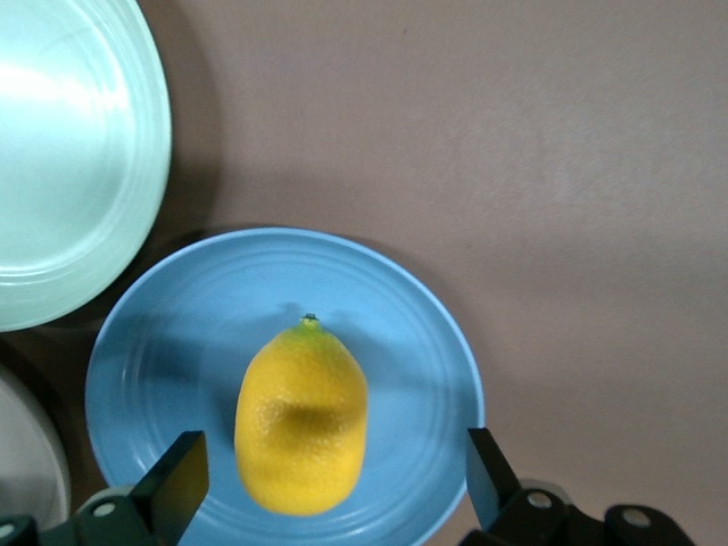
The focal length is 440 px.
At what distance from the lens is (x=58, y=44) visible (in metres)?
0.198

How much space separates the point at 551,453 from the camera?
0.827ft

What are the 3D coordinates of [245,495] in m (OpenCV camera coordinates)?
(-0.068, 0.124, 0.246)

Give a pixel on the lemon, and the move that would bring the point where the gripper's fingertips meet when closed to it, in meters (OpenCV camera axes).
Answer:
[302,422], offset (-0.015, 0.000, 0.015)

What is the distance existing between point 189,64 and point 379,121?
94 mm

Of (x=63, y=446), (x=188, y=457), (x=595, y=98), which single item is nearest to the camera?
(x=188, y=457)

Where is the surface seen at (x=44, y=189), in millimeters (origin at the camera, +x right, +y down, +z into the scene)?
(-157, -42, 213)

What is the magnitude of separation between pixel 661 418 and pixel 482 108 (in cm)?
19.9

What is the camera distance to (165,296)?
21.3 cm

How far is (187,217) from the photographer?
22.2 cm

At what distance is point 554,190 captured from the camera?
0.219 m

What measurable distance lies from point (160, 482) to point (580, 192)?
0.704 feet

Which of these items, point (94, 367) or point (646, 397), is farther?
point (646, 397)

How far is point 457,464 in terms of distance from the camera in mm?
228

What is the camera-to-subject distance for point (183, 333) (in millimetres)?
225

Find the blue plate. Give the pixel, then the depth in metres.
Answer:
[398,330], 0.223 metres

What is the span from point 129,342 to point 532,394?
0.214m

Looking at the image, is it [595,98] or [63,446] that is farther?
[63,446]

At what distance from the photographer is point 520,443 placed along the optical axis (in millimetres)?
251
